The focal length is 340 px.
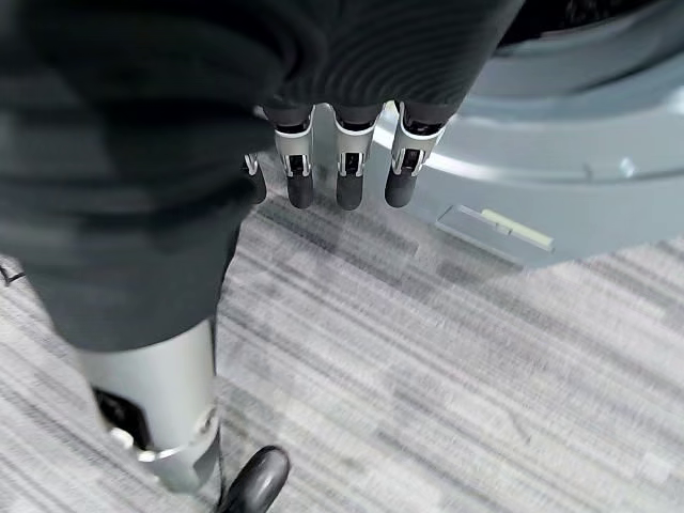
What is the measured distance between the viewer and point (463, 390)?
0.547 m

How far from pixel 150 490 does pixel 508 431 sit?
576 mm

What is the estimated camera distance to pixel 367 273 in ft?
1.908

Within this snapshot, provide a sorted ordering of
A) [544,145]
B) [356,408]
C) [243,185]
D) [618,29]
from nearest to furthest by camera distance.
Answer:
[243,185] < [618,29] < [544,145] < [356,408]

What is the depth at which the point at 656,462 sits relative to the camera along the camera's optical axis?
1.716 ft

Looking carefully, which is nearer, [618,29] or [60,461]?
[618,29]

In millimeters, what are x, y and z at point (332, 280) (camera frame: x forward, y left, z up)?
(581, -12, -14)

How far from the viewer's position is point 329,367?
21.92 inches

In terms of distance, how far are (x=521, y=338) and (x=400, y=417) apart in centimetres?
23.9

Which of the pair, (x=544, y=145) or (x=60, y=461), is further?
(x=60, y=461)

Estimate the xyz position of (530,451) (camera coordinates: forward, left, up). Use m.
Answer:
(0.530, -0.321, -0.280)

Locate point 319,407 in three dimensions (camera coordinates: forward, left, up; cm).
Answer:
(54.7, 1.1, -21.9)

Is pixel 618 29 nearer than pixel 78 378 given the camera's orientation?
Yes

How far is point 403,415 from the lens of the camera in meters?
0.542

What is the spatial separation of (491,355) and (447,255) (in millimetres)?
178

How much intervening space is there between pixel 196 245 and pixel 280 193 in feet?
1.864

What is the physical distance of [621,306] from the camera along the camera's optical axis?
0.566 meters

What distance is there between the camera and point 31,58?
1.58 inches

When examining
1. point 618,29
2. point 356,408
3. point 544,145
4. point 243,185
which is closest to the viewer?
point 243,185

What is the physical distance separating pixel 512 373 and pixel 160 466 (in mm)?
595

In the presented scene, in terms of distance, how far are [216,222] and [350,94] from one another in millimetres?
45

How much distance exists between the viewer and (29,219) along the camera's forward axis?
0.047 metres

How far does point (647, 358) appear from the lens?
552 mm
